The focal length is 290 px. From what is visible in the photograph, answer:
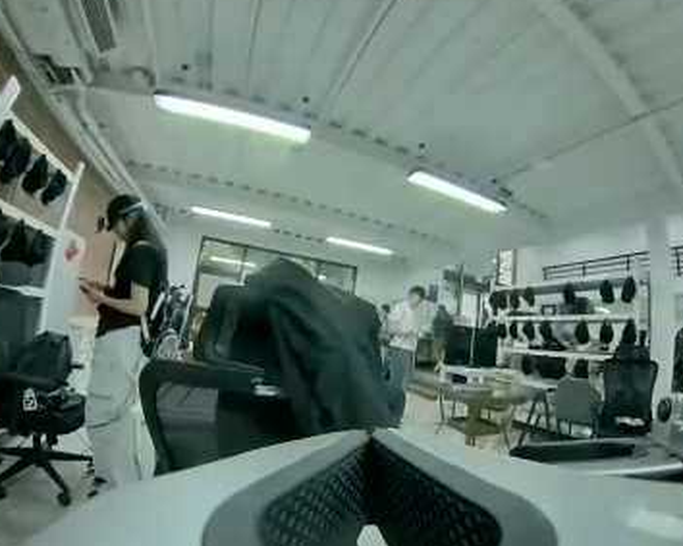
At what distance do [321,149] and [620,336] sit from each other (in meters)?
3.895

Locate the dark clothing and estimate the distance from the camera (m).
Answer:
(319, 348), 0.461 m

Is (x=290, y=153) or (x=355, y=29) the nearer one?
(x=355, y=29)

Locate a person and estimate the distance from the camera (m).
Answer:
[122,344], 1.274 m

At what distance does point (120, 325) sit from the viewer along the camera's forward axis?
128.2 centimetres

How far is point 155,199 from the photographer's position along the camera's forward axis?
15.821 ft

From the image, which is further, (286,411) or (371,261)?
(371,261)

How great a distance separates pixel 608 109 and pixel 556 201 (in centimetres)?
175.8

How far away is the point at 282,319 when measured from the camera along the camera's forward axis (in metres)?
0.470

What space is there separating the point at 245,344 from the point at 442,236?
207.32 inches

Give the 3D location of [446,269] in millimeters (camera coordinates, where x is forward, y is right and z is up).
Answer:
(5234, 1969, 77)

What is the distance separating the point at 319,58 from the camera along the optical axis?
1903mm

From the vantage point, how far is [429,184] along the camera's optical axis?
2.735 meters

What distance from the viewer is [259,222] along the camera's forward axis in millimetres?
4910

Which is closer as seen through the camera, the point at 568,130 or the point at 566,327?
the point at 568,130

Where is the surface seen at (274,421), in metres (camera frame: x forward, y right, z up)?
(0.514, -0.130, -0.280)

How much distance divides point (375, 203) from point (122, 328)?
3.730 metres

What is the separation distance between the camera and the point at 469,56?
1.625 meters

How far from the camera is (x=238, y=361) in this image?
52.5 centimetres
